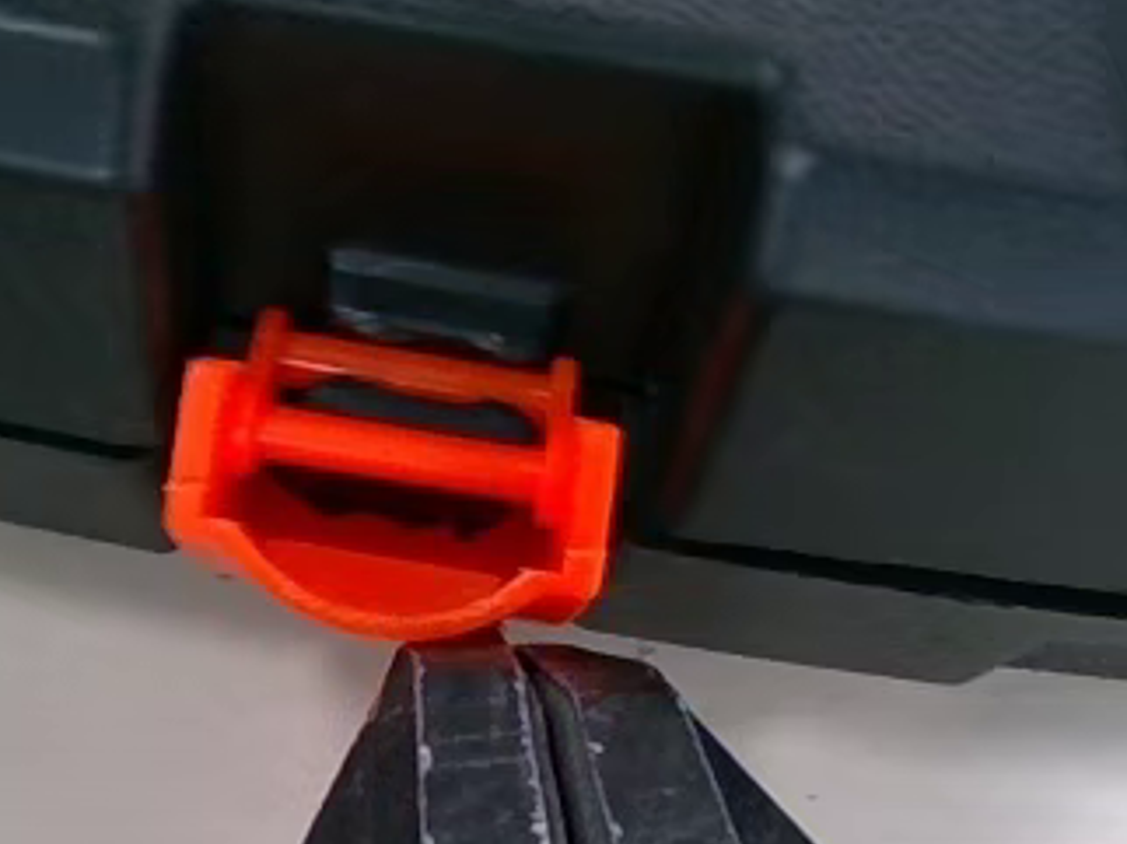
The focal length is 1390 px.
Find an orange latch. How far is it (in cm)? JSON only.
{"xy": [400, 534], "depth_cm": 8.7}
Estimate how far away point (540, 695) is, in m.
0.090
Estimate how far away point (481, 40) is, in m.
0.075
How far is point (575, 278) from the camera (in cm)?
8.8
